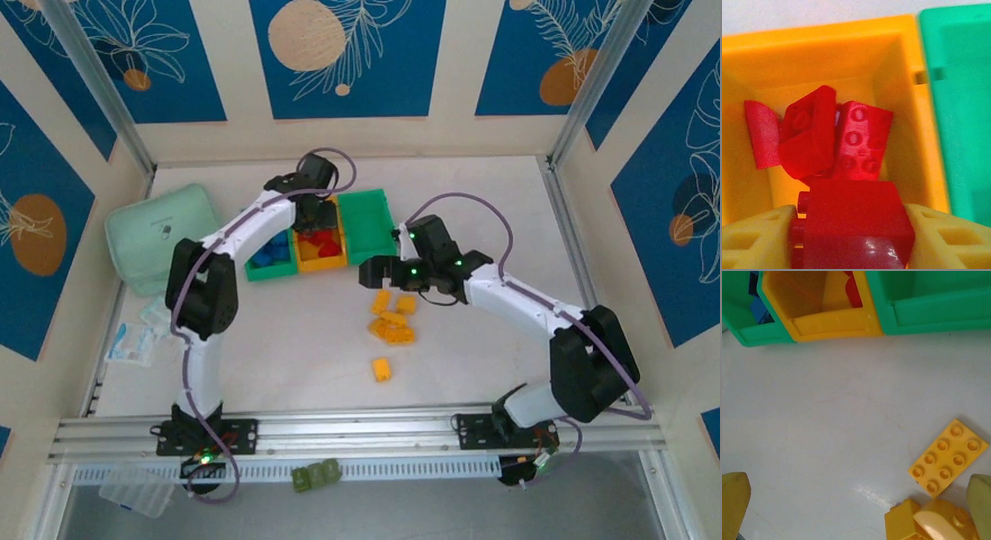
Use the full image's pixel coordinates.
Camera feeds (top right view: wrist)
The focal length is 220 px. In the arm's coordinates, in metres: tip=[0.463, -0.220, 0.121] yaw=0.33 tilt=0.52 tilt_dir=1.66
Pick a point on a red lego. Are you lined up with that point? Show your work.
Red lego: pixel (855, 225)
Where the gripper would land: (849, 216)
Gap right in the picture ≈ 0.000 m
Gap up in the picture ≈ 0.002 m
Picture right, in the arm's axes = (cos(yaw), sin(yaw)) = (cos(0.33), sin(0.33)) = (0.946, 0.324)
Picture up, in the arm's axes = (-sin(yaw), cos(yaw)) = (-0.324, 0.946)
Move = gap right × picture right + gap up × picture up = 0.000 × (0.946, 0.324) + 0.002 × (-0.324, 0.946) = (-0.001, 0.002) m
Target = tip + move = (0.463, -0.220) + (-0.001, 0.002) = (0.462, -0.218) m
Distance to move = √((-0.001)² + 0.002²) = 0.002 m
Lined up (within 0.02 m)? 0.002 < 0.02, so yes
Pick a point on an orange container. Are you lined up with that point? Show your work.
Orange container: pixel (723, 140)
Where the gripper would land: (849, 216)
Gap right in the picture ≈ -0.061 m
Gap up in the picture ≈ 0.034 m
Picture right, in the arm's axes = (cos(yaw), sin(yaw)) = (cos(0.33), sin(0.33)) = (0.946, 0.324)
Picture up, in the arm's axes = (-sin(yaw), cos(yaw)) = (-0.324, 0.946)
Move = gap right × picture right + gap up × picture up = -0.061 × (0.946, 0.324) + 0.034 × (-0.324, 0.946) = (-0.069, 0.012) m
Target = tip + move = (0.463, -0.220) + (-0.069, 0.012) = (0.394, -0.208) m
Distance to move = √((-0.069)² + 0.012²) = 0.070 m
Lined up (within 0.02 m)? 0.070 ≥ 0.02, so no
